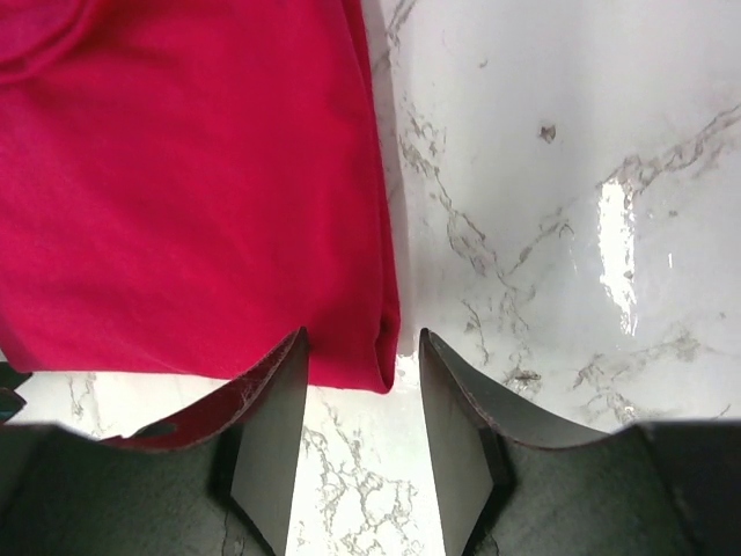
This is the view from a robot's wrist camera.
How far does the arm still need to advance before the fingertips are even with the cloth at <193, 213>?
4.8 centimeters
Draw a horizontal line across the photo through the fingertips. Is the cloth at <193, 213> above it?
Yes
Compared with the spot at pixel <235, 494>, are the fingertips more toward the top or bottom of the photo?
Top
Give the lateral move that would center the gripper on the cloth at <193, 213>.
Left: 6.3 centimeters
